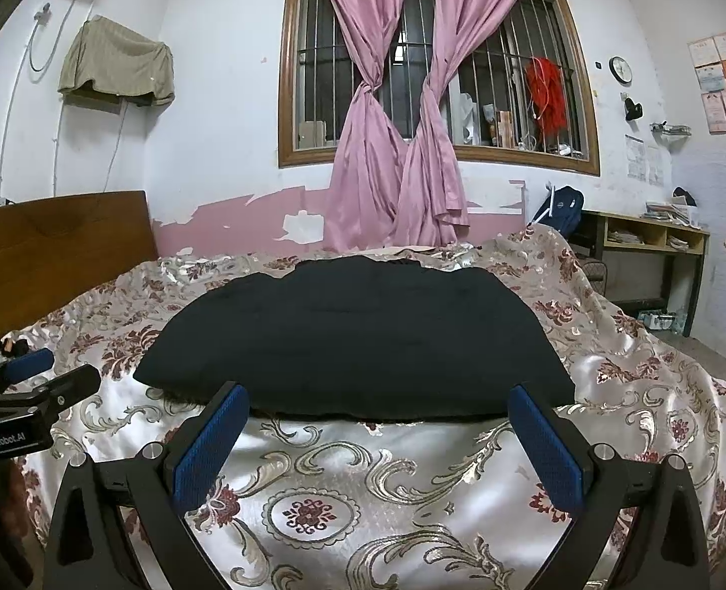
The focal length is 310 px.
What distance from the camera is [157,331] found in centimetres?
48.1

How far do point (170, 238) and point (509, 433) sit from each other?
1.888 metres

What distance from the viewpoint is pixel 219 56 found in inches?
48.38

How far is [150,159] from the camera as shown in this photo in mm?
1416

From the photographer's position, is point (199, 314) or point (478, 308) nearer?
point (478, 308)

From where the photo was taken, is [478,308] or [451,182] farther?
[451,182]

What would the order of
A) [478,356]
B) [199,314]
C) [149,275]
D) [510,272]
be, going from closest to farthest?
[478,356] < [199,314] < [510,272] < [149,275]

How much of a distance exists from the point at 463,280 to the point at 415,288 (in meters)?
0.066

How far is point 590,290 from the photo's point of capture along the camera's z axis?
681 mm

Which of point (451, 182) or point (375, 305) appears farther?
point (451, 182)

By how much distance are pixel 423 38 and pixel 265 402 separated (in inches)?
69.55

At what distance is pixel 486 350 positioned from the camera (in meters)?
0.261

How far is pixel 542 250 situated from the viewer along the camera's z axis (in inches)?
41.08

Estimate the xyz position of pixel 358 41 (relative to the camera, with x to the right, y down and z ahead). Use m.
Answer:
(-0.037, -1.281, 1.165)

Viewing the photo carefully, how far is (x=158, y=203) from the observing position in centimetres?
149.1

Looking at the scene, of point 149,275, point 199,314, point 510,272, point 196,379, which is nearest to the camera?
point 196,379

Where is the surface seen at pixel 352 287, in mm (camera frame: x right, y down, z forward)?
(-14, -10, 398)

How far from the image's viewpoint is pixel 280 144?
1384mm

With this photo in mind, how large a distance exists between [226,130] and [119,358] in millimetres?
1407

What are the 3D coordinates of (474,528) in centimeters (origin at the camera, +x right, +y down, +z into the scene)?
(7.4, 16.0, 15.5)

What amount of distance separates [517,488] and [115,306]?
49.49 inches

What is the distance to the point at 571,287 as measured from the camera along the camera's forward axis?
800mm

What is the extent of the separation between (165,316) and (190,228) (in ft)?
3.964
